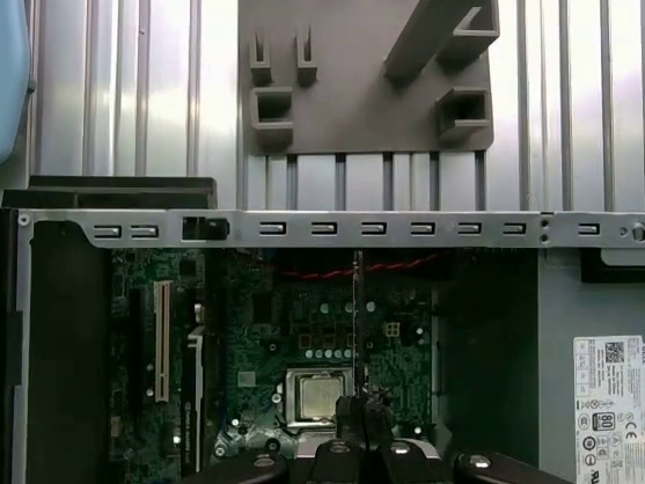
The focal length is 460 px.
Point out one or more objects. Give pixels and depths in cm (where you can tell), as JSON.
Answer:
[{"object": "processor socket", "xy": [316, 397], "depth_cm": 35.0}, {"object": "ram", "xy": [358, 309]}]

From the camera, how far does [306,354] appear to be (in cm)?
34.8

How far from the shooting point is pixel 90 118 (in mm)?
358

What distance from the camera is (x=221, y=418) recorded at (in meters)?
0.328

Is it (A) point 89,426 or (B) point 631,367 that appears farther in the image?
(A) point 89,426

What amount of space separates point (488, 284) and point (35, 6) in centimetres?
39.4

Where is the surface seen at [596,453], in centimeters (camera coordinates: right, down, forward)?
(13.7, 10.6, 22.6)

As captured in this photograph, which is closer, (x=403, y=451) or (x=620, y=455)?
(x=403, y=451)

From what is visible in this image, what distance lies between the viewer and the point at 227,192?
0.365 metres

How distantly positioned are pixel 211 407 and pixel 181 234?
144mm

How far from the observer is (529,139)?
0.387 m

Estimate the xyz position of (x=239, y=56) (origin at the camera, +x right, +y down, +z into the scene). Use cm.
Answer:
(-6.6, -14.9, 36.5)

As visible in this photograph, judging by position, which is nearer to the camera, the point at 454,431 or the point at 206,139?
the point at 454,431

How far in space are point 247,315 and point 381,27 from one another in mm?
256

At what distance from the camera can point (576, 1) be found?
0.394 m

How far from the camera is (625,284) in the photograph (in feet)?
0.751

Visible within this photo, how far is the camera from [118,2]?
1.183ft

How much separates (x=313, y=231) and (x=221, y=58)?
23.2 centimetres
